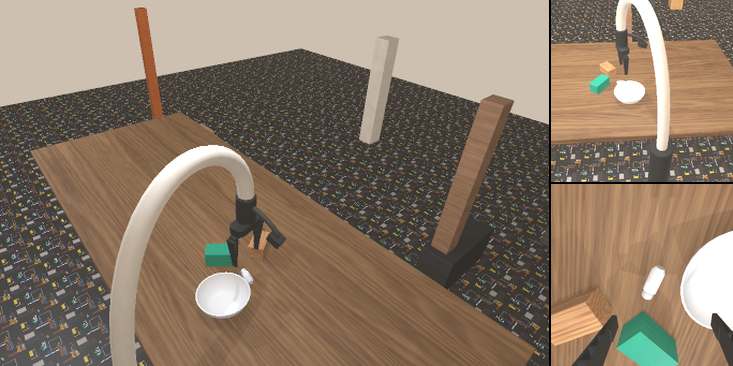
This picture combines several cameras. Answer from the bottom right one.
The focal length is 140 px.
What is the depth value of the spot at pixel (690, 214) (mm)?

Around 185 millimeters.

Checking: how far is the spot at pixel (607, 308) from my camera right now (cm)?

Around 24.4 centimeters.

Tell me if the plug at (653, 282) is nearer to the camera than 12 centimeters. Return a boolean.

False

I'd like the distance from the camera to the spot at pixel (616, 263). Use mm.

Around 224 millimeters.

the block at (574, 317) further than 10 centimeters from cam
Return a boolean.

True

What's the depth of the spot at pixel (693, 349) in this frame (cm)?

Around 28.3 centimeters.

